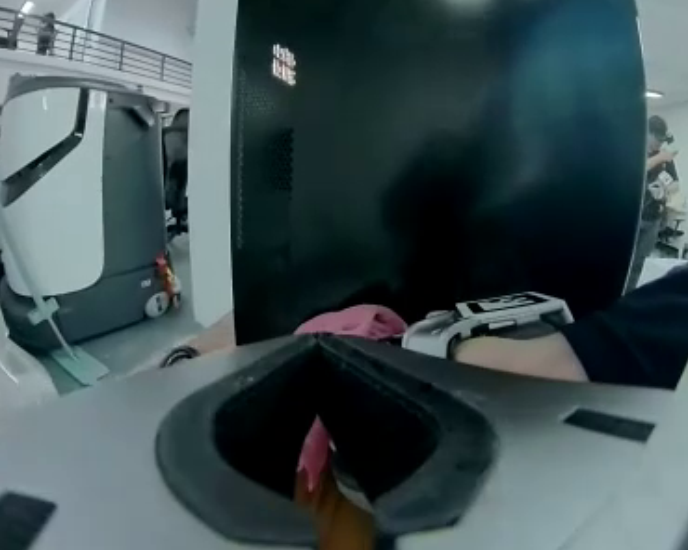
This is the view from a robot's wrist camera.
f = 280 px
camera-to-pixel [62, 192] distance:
655 mm
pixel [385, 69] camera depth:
185 mm
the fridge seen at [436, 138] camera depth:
200 mm
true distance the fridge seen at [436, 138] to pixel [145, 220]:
1281 mm
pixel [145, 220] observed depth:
1050 mm
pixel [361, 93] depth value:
198 mm
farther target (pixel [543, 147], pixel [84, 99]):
Pixel [84, 99]
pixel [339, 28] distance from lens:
177 mm
